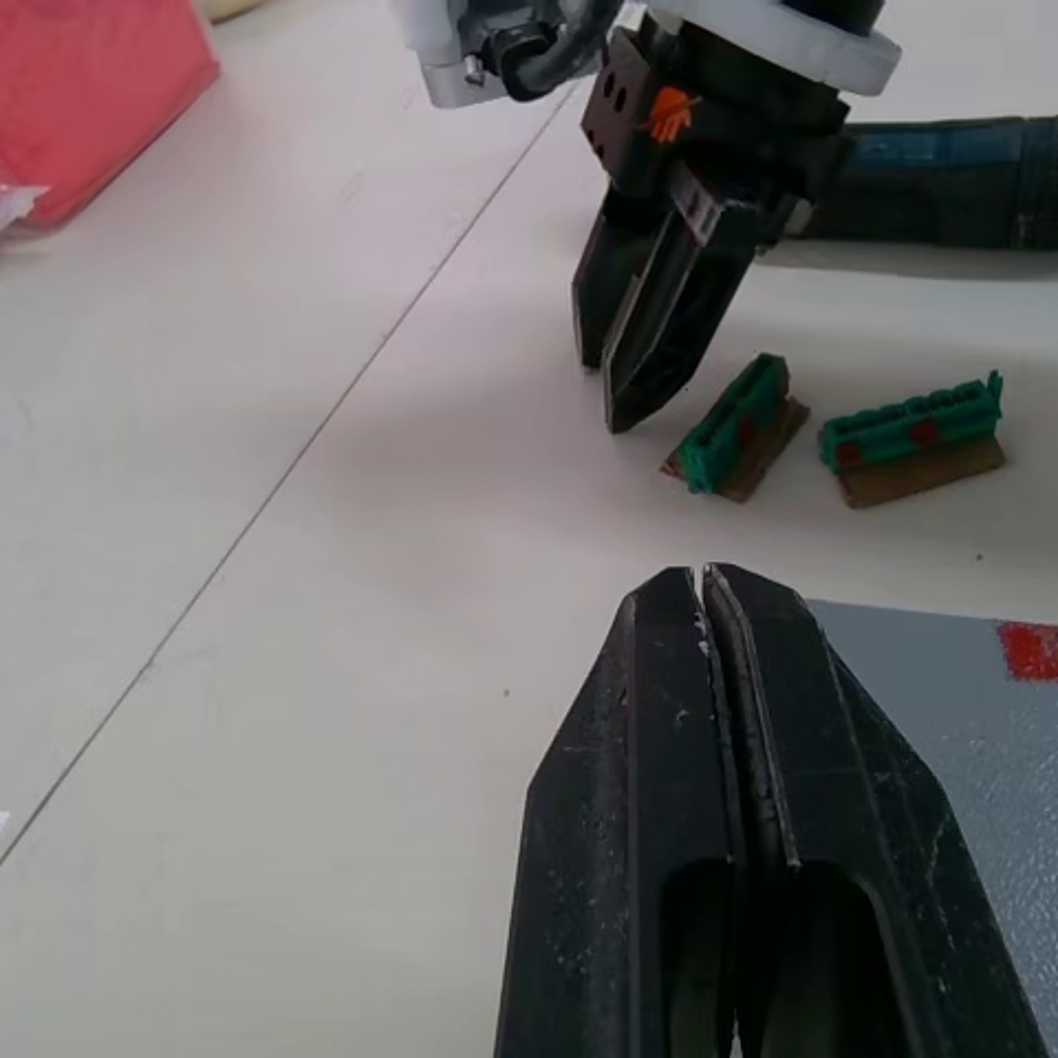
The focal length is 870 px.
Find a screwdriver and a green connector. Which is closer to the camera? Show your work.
Screwdriver: at (995, 181), depth ≈ 26.3 cm
Green connector: at (882, 435), depth ≈ 22.4 cm
Compare the depths: 22.4 < 26.3
Closer to the camera: green connector
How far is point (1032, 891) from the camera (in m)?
0.116
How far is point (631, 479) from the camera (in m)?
0.255
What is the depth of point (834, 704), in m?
0.069
